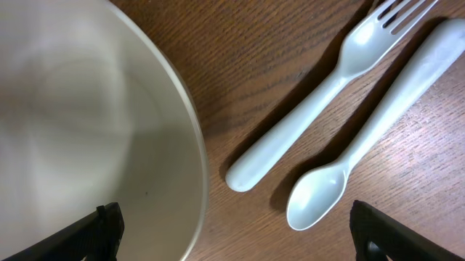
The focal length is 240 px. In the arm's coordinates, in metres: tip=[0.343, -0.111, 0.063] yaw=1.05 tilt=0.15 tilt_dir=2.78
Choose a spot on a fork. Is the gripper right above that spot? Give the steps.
Fork: pixel (372, 39)
Where the gripper would land: (233, 150)
Error right in the picture: about 0.080 m
Error up in the picture: about 0.074 m
Picture right, in the arm's axes = (cos(yaw), sin(yaw)) = (cos(1.05), sin(1.05)) = (0.498, 0.867)
Picture up, in the arm's axes = (-sin(yaw), cos(yaw)) = (-0.867, 0.498)
Move = error right * picture right + error up * picture up = 0.080 * (0.498, 0.867) + 0.074 * (-0.867, 0.498) = (-0.024, 0.106) m
New position = tip + move = (0.343, -0.111) + (-0.024, 0.106) = (0.319, -0.005) m
Length of the move = sqrt((-0.024)^2 + 0.106^2) = 0.109 m
Lined up (within 0.02 m)? 0.109 >= 0.02, so no
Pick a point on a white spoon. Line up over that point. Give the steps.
White spoon: pixel (318, 188)
Where the gripper would land: (233, 150)
Error right in the picture: about 0.059 m
Error up in the picture: about -0.024 m
Picture right, in the arm's axes = (cos(yaw), sin(yaw)) = (cos(1.05), sin(1.05)) = (0.498, 0.867)
Picture up, in the arm's axes = (-sin(yaw), cos(yaw)) = (-0.867, 0.498)
Move = error right * picture right + error up * picture up = 0.059 * (0.498, 0.867) + (-0.024) * (-0.867, 0.498) = (0.050, 0.039) m
New position = tip + move = (0.343, -0.111) + (0.050, 0.039) = (0.393, -0.072) m
Length of the move = sqrt(0.050^2 + 0.039^2) = 0.063 m
Already lined up (within 0.02 m)? 0.063 >= 0.02, so no
